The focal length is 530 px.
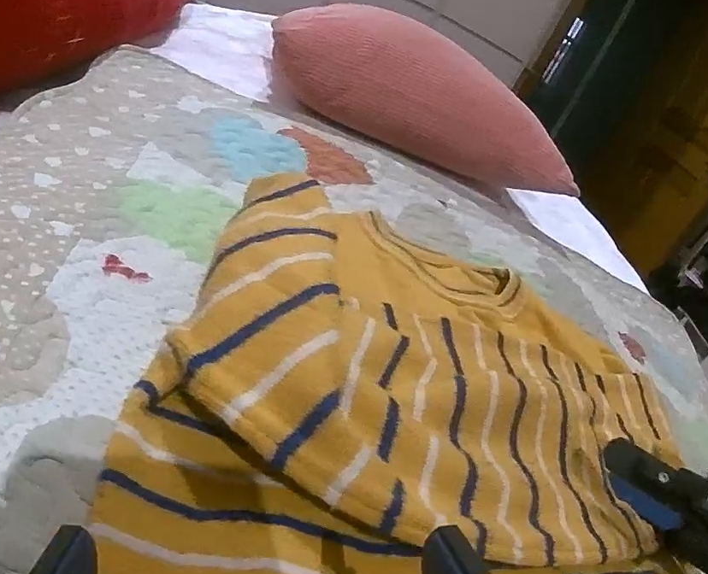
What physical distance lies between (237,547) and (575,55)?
345.4cm

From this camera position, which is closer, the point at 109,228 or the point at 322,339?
the point at 322,339

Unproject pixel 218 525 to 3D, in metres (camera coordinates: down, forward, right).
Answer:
(0.077, 0.153, -0.043)

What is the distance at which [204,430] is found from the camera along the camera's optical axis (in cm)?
18.2

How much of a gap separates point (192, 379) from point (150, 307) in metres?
0.071

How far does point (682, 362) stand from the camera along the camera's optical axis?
0.607 metres

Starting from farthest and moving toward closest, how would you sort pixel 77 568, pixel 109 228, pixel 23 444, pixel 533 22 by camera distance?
pixel 533 22 → pixel 109 228 → pixel 23 444 → pixel 77 568

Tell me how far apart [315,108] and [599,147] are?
10.332 feet

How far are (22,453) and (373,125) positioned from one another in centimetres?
52.5

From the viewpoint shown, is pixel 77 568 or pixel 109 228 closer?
pixel 77 568

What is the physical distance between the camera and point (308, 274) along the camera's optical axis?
21.9 centimetres

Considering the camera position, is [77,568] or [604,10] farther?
[604,10]

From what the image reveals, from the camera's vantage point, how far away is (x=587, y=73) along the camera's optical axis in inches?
115.30

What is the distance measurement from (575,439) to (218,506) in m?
0.209

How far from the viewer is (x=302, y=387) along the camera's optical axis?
18.0 centimetres

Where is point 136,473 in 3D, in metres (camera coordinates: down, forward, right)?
(0.060, 0.152, -0.070)

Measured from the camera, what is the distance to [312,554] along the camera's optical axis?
0.158 meters

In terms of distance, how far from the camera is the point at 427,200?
1.707 ft

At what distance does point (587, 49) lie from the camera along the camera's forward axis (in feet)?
9.321

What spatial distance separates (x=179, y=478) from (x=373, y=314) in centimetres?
14.7

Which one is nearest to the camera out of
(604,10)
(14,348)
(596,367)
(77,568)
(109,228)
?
(77,568)

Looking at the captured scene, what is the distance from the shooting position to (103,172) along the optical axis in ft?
0.980

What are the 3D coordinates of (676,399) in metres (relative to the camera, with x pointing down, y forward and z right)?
(0.103, 0.499, 0.367)
